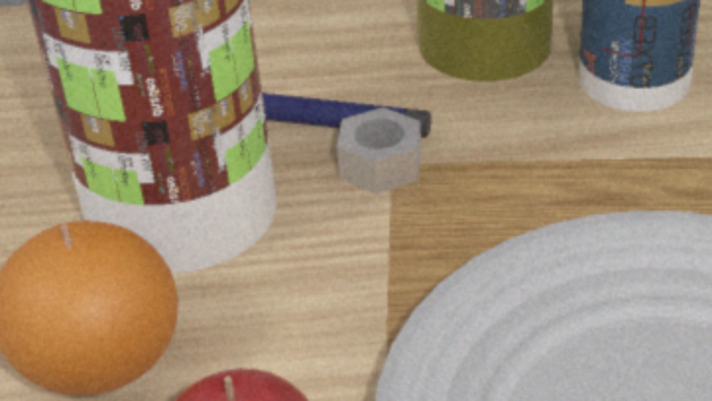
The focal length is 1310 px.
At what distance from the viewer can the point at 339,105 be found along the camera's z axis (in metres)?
0.680

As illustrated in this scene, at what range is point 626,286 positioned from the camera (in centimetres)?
56.8

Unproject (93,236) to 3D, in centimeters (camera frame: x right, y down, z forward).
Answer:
(-10.1, 1.4, 53.4)

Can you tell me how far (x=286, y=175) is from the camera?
0.660 m

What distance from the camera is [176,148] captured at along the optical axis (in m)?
0.567

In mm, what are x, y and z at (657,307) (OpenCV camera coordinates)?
(131, 47, 562)

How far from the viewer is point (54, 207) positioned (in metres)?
0.652

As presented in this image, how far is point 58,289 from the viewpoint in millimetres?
516

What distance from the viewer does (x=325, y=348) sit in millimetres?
567

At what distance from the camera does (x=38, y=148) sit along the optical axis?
0.689m

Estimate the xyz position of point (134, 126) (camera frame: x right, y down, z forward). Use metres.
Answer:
(-0.090, -0.030, 0.558)

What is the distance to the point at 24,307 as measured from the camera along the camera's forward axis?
0.518m
